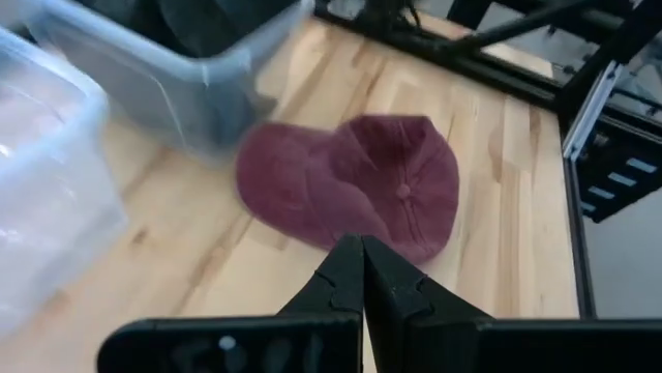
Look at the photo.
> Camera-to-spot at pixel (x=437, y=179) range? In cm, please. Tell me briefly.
Depth: 38.3 cm.
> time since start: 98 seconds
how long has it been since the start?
it's been 98 seconds since the start.
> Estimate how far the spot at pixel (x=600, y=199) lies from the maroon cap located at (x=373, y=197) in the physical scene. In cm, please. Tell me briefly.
72.4 cm or so.
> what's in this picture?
a maroon cap is lying on a wooden table next to some clear plastic bins, with a black gripper at the bottom of the view.
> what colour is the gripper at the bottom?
black
